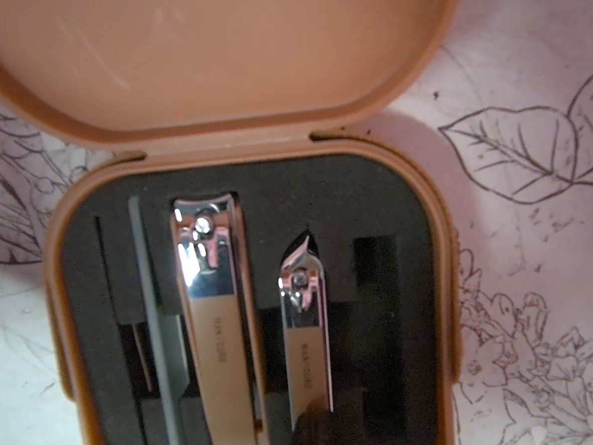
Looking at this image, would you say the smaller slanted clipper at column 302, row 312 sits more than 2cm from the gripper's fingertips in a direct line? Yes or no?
Yes.
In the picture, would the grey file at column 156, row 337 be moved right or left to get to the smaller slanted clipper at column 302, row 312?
Right.
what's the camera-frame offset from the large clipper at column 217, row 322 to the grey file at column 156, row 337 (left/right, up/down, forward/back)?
1.8cm to the left, 0.4cm down, 0.2cm forward.
